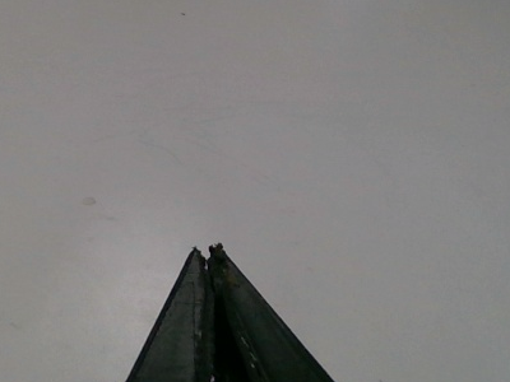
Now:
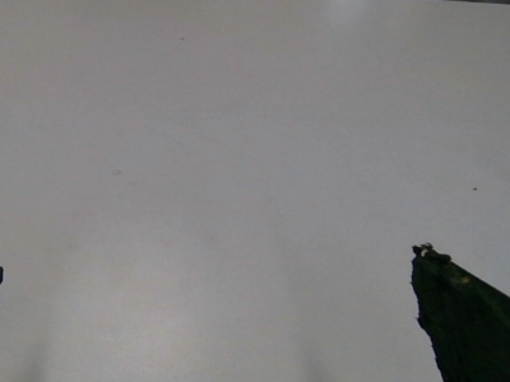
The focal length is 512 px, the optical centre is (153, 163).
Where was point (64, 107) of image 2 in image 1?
[33, 99]
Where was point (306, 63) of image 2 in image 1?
[327, 42]
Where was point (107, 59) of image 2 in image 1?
[91, 37]
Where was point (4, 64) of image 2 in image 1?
out of view
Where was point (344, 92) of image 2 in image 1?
[374, 79]
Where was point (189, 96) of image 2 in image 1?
[186, 84]
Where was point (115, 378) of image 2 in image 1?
out of view
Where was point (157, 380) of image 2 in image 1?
out of view
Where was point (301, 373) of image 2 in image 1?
out of view
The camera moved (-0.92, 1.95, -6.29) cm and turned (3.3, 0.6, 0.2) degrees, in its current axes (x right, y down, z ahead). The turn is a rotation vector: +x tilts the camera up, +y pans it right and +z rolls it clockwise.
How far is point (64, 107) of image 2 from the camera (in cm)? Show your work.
In image 1: (33, 99)
Lens distortion: small
Without the rotation = (33, 99) rotated by (-3.3, -0.6, -0.2) degrees = (28, 129)
Disparity in x = 28 - 64 = -36 px
Pixels from centre = 28 - 153 = -125 px
Depth = (focal length * move right - pixels from centre * move ahead) / disparity = (512 * (-0.92) - (-125) * (-6.29)) / (-36) = (-471.04 - 786.25) / (-36) = -1257.29 / (-36) = 34.9 cm
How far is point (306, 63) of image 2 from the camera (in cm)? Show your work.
In image 1: (327, 42)
Lens distortion: small
Without the rotation = (327, 42) rotated by (-3.3, -0.6, -0.2) degrees = (319, 73)
Disparity in x = 319 - 306 = 13 px
Pixels from centre = 319 - 153 = 166 px
Depth = (focal length * move right - pixels from centre * move ahead) / disparity = (512 * (-0.92) - 166 * (-6.29)) / 13 = (-471.04 - (-1044.14)) / 13 = 573.1 / 13 = 44.1 cm
